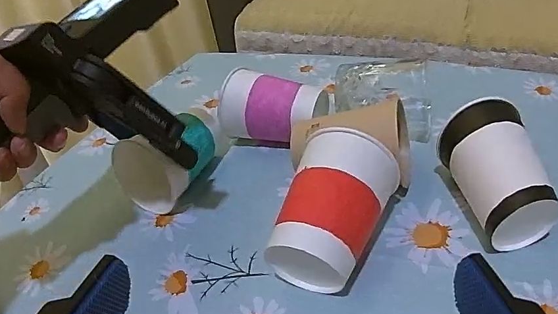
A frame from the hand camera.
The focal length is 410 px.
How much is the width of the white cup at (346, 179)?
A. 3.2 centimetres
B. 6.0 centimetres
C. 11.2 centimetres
B
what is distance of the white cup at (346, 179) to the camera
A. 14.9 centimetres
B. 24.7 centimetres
B
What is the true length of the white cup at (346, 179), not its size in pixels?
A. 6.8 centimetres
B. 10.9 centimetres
B
